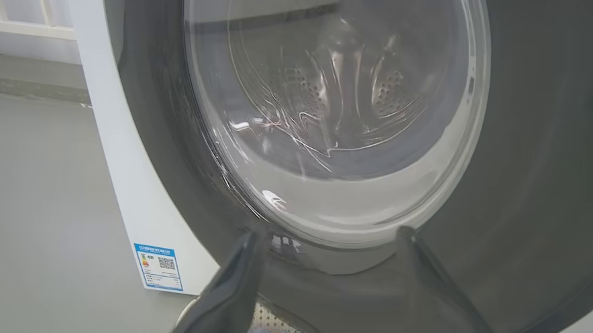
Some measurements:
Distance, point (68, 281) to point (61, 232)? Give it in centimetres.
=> 15.2 centimeters
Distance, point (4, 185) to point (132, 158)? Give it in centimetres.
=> 64.5 centimeters
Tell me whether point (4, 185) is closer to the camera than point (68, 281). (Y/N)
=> N
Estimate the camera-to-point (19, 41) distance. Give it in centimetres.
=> 132.5 centimeters
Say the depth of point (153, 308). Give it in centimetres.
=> 60.8 centimeters
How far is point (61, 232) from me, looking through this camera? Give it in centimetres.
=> 75.8 centimeters
